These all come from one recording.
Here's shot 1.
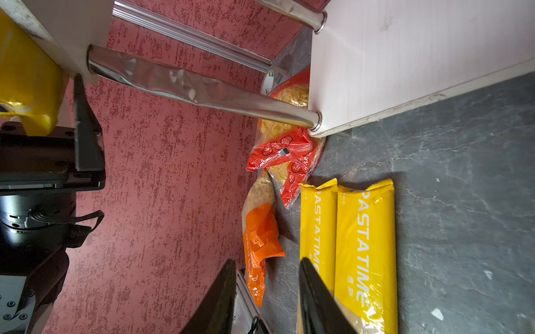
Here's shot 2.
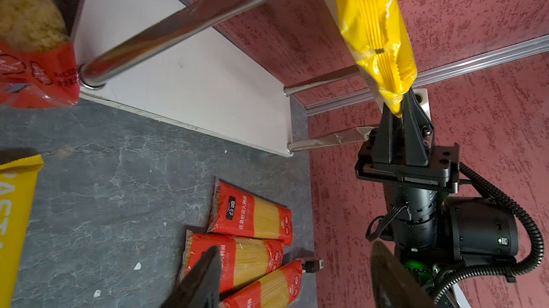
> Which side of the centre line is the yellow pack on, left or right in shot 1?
right
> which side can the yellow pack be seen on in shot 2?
right
